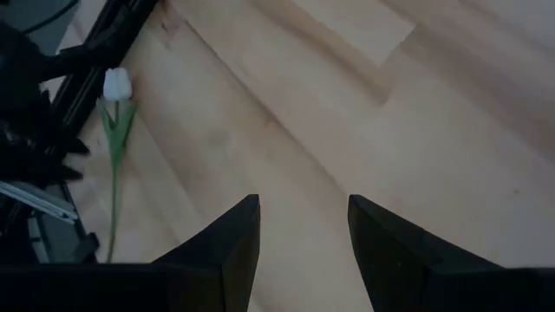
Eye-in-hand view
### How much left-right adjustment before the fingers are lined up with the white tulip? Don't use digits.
twenty-three centimetres to the left

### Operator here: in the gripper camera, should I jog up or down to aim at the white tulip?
up

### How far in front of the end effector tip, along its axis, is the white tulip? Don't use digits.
twenty-eight centimetres

